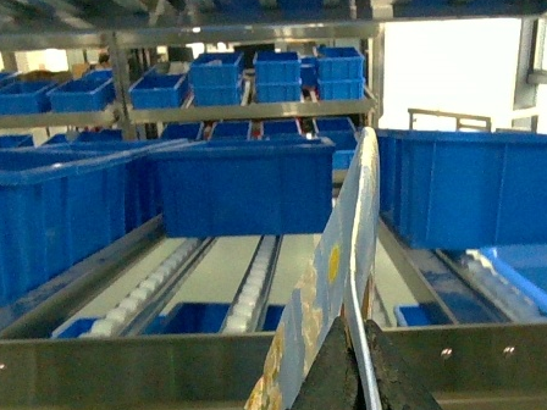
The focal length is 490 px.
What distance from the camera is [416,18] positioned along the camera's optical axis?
1144mm

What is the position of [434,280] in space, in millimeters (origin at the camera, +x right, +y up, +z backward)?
(196, -92, -581)

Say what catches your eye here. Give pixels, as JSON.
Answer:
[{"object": "flower gift bag", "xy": [331, 253]}]

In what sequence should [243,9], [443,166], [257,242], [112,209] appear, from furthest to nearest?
[243,9] → [257,242] → [112,209] → [443,166]

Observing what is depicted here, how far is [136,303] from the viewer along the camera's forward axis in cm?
67.9

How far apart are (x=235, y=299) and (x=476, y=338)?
0.32m

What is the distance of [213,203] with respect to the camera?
2.889 feet

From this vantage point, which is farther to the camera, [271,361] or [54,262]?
[54,262]

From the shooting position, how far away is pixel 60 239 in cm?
63.1

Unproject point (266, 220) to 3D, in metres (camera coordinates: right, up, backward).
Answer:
(-0.011, -0.027, -0.885)

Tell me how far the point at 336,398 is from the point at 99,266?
0.68m

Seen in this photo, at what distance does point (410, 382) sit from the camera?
7.5 centimetres

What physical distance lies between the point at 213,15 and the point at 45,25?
1.474 ft

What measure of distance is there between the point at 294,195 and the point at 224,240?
6.01 inches

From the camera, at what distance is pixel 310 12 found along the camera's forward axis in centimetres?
113.3

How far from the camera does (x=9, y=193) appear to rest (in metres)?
0.59

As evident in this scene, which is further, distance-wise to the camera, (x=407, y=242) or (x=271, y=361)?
(x=407, y=242)

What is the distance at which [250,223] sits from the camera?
2.914ft
